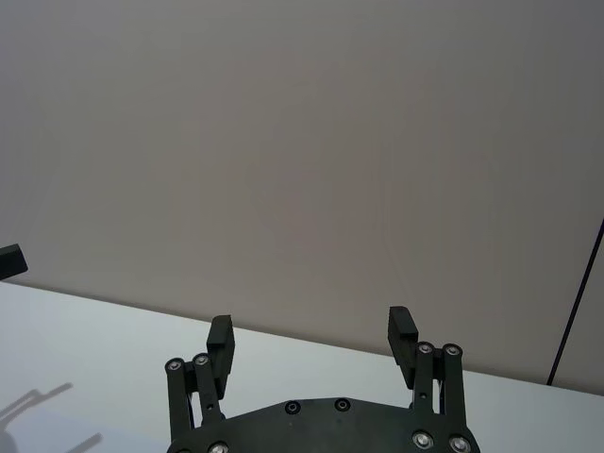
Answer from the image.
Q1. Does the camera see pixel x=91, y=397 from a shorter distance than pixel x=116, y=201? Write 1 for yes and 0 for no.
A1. 1

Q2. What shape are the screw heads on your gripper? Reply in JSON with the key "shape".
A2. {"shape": "round"}

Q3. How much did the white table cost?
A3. I can't tell what the table cost from a photo.

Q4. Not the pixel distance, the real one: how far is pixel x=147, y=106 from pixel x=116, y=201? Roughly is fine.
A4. The distance is about 14 cm.

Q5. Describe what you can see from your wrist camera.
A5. My two dark gripper fingers are open at the bottom of the view, above a plain white surface. Behind it is a bare greyish wall with a thin black line at the right, and part of a dark object shows at the left edge. A soft shadow falls on the white surface at the lower left.

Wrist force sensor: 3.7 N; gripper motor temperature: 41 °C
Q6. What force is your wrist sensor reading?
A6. 3.7 N

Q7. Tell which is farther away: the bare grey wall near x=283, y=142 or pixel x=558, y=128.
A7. Probably the bare grey wall near x=283, y=142.

